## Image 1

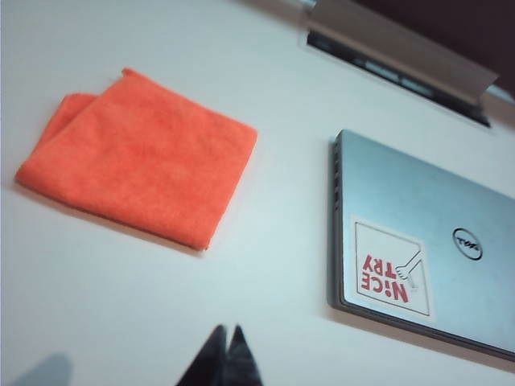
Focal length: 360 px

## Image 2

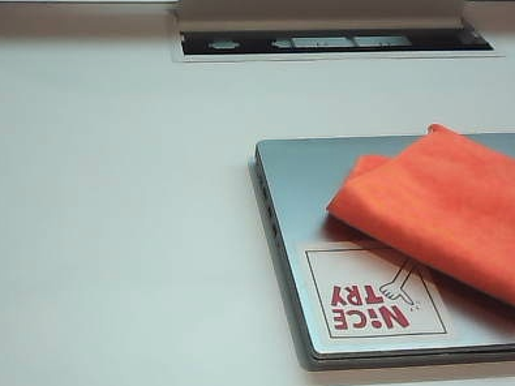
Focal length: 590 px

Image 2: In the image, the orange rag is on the right.
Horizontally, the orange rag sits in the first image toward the left.
